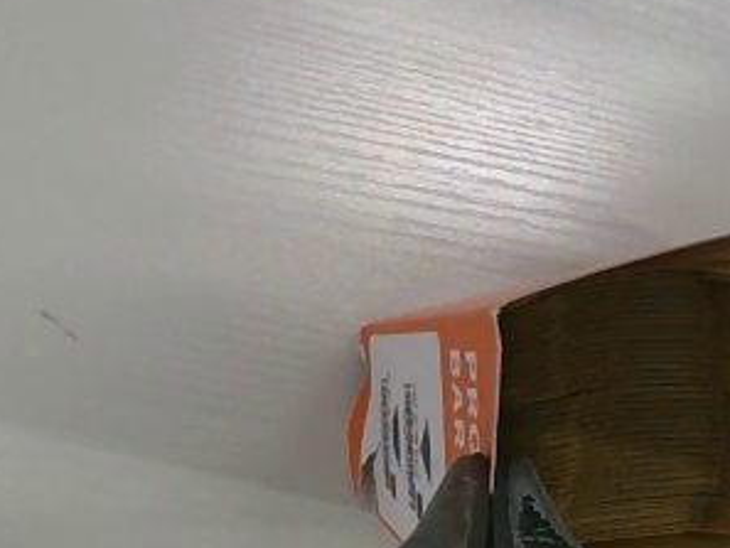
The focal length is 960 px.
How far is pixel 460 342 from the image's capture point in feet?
0.49

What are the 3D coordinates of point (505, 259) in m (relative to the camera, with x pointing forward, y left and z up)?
(0.273, -0.040, 0.004)

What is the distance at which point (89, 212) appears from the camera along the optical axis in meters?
0.26

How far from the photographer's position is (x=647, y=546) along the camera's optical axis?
6.50 inches

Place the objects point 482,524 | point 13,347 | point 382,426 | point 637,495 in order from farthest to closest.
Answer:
1. point 13,347
2. point 382,426
3. point 637,495
4. point 482,524

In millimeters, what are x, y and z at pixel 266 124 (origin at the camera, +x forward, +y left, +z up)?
(265, 25, 39)

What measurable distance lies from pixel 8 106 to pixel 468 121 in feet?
0.39

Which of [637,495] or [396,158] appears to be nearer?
[637,495]

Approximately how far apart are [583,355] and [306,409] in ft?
0.38

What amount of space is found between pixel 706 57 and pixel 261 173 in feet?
0.45

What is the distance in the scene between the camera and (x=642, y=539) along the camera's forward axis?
0.17 metres

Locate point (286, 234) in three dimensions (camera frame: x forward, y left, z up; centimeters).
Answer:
(26.4, 2.0, 1.0)

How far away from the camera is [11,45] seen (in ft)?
0.84

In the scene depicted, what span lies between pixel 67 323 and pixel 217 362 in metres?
0.04

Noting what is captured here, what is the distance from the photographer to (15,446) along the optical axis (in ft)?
0.82

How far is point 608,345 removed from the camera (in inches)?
6.38

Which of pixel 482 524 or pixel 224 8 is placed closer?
pixel 482 524

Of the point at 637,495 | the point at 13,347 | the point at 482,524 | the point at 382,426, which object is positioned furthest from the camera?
the point at 13,347

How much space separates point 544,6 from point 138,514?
0.588 ft

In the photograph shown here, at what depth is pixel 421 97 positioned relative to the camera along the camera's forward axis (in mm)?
272

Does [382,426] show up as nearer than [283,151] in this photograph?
Yes

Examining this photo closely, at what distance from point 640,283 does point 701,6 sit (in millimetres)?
157

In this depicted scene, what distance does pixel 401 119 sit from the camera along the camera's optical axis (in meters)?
0.27
